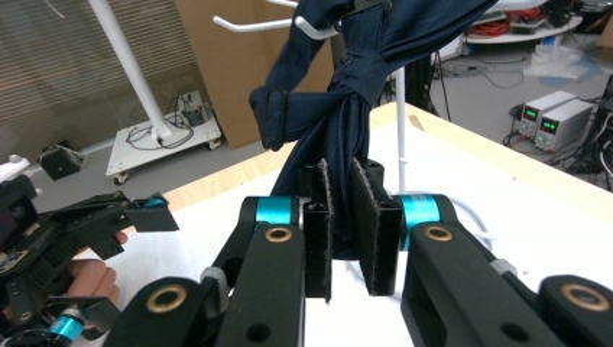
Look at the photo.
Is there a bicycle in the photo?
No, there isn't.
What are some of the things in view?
Gripper, dark fabric, white rack, table, cables, hand
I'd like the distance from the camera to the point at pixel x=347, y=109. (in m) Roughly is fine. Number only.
0.1
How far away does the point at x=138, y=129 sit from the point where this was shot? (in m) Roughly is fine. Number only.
2.2
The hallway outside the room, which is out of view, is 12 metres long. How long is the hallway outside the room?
The hallway is 12 metres long.
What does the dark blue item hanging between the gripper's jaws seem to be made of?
It seems to be made of fabric.
